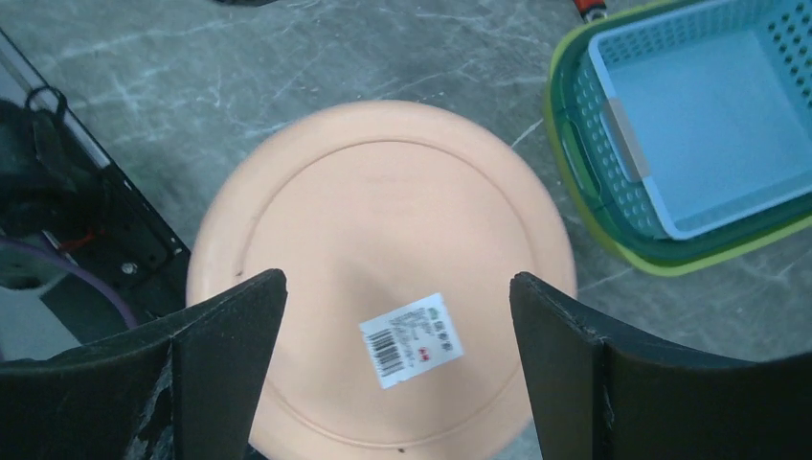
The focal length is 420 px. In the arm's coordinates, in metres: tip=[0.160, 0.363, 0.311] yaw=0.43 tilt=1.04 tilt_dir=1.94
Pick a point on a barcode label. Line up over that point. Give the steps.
Barcode label: pixel (410, 339)
Going straight down, the gripper lands at: (390, 284)
Offset right in the image ≈ 0.010 m
Offset up in the image ≈ -0.027 m
Image right, in the arm's axes = (cos(yaw), sin(yaw)) = (cos(0.43), sin(0.43)) = (0.909, 0.417)
Image up, in the arm's axes = (-sin(yaw), cos(yaw)) = (-0.417, 0.909)
Move = offset right × image right + offset up × image up = 0.010 × (0.909, 0.417) + (-0.027) × (-0.417, 0.909) = (0.020, -0.020) m
Goal = tip + move = (0.160, 0.363) + (0.020, -0.020) = (0.180, 0.343) m
Length of the move = √(0.020² + (-0.020)²) = 0.028 m
Lined up before the move (within 0.02 m)? 0.028 ≥ 0.02, so no
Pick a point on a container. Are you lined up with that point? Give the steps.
Container: pixel (383, 221)
Going straight down, the gripper lands at: (390, 284)
Offset right in the image ≈ -0.004 m
Offset up in the image ≈ 0.030 m
Image right, in the arm's axes = (cos(yaw), sin(yaw)) = (cos(0.43), sin(0.43)) = (0.909, 0.417)
Image up, in the arm's axes = (-sin(yaw), cos(yaw)) = (-0.417, 0.909)
Move = offset right × image right + offset up × image up = -0.004 × (0.909, 0.417) + 0.030 × (-0.417, 0.909) = (-0.016, 0.026) m
Goal = tip + move = (0.160, 0.363) + (-0.016, 0.026) = (0.144, 0.389) m
Length of the move = √((-0.016)² + 0.026²) = 0.031 m
Lined up (within 0.02 m)? 0.031 ≥ 0.02, so no
